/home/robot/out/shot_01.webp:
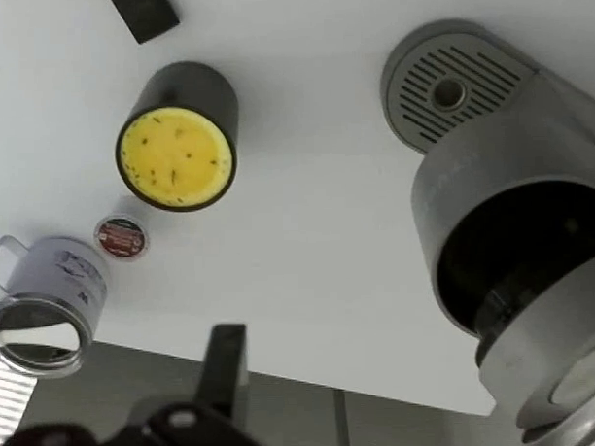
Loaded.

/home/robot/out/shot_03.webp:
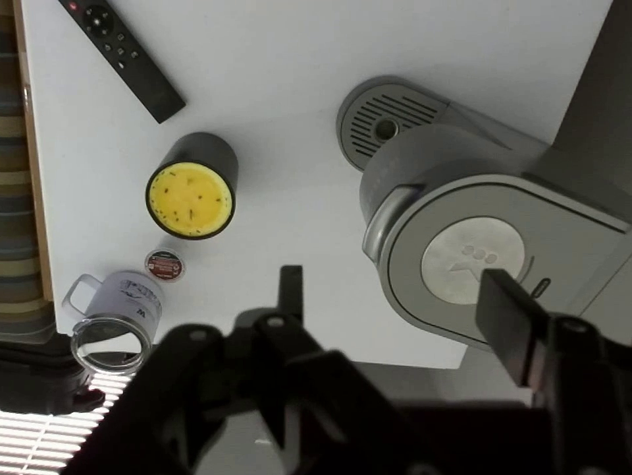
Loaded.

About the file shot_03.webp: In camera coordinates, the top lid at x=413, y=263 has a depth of 12 inches.
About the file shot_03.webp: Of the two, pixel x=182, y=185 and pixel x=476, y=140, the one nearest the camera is pixel x=476, y=140.
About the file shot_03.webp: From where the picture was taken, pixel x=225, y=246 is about 25 inches away.
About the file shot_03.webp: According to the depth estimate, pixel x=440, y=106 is 21 inches from the camera.
